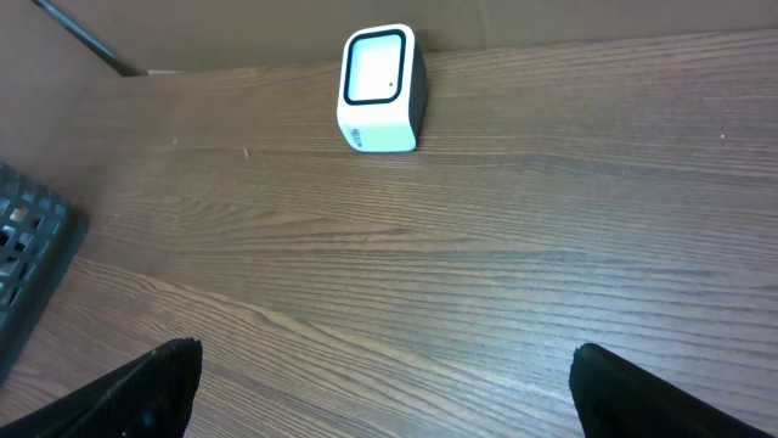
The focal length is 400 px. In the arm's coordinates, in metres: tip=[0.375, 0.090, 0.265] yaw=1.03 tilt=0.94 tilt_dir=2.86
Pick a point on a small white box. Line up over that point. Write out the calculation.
Small white box: at (382, 96)
Going straight down, the gripper lands at: (498, 400)
Offset right in the image: about -0.081 m
Offset up in the image: about 0.302 m
Image right, in the arm's axes = (cos(yaw), sin(yaw)) = (cos(1.03), sin(1.03)) = (0.515, 0.857)
Image up, in the arm's axes = (-sin(yaw), cos(yaw)) = (-0.857, 0.515)
Move = offset right * image right + offset up * image up = -0.081 * (0.515, 0.857) + 0.302 * (-0.857, 0.515) = (-0.301, 0.086) m
Goal = tip + move = (0.375, 0.090) + (-0.301, 0.086) = (0.074, 0.176) m
Distance to move = sqrt((-0.301)^2 + 0.086^2) = 0.313 m
Lined up already (within 0.02 m)? 0.313 >= 0.02, so no
